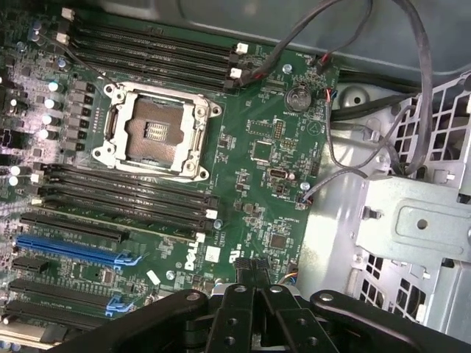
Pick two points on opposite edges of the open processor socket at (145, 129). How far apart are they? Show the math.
Real span ≈ 8.6 cm
Opposite edges: (105, 122), (203, 141)
Span in the image = √((203 − 105)² + (141 − 122)²) = 100 px
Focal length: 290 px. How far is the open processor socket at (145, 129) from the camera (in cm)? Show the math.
Distance = focal length × real span ÷ span in the image = 290 × 8.6 ÷ 100 = 24.9 cm
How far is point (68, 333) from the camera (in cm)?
24.7
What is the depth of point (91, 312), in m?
0.258
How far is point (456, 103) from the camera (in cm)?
19.0
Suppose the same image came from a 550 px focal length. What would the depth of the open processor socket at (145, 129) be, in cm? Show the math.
Distance = focal length × real span ÷ span in the image = 550 × 8.6 ÷ 100 = 47.3 cm
